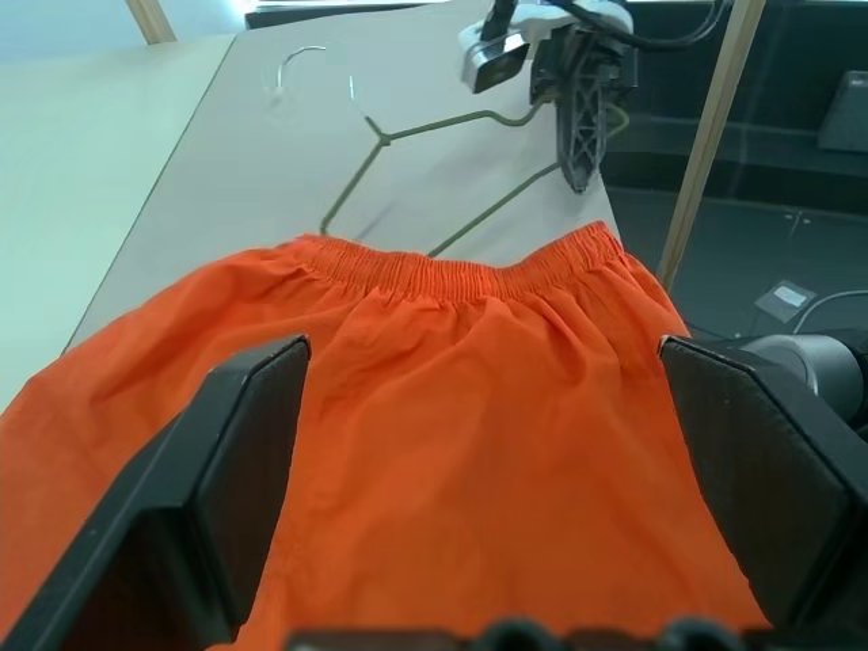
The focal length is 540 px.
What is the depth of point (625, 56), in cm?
35.1
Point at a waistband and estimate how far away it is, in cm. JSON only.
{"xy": [408, 274], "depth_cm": 32.5}
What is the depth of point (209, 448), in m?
0.066
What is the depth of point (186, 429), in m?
0.070
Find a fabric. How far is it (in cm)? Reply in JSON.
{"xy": [492, 467], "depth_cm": 25.5}
